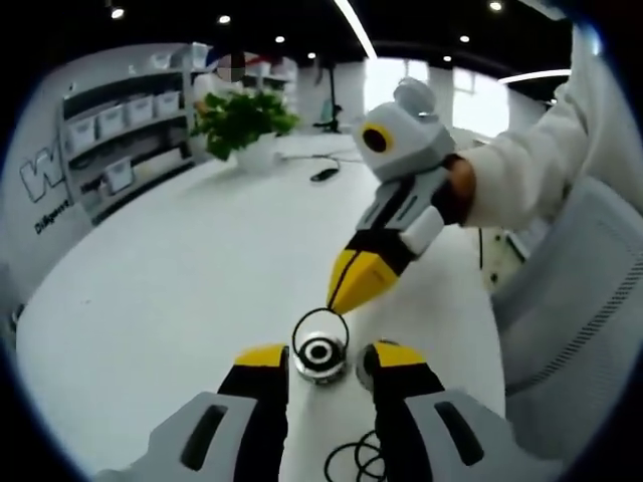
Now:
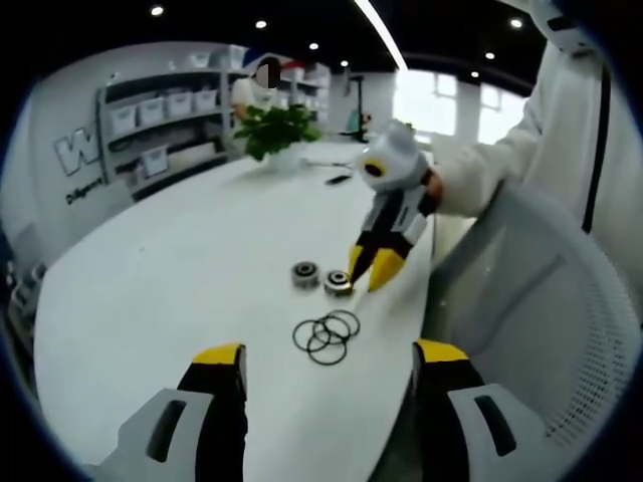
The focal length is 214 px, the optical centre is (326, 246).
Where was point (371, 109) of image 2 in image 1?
[342, 100]
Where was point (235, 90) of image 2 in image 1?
[197, 88]
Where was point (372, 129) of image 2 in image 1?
[344, 120]
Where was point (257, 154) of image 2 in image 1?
[222, 152]
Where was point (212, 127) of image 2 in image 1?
[177, 132]
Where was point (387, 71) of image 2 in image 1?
[356, 61]
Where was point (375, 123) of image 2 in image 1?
[346, 114]
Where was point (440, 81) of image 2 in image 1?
[411, 68]
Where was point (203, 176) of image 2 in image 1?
[164, 186]
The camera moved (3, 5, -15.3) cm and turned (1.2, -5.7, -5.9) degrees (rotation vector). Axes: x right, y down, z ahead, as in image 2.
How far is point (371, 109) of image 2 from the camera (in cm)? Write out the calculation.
In image 1: (342, 100)
Lens distortion: too large to triangulate
Estimated depth ≈ 443.3 cm
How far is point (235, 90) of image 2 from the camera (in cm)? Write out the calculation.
In image 1: (197, 88)
Lens distortion: too large to triangulate
Estimated depth ≈ 120.1 cm
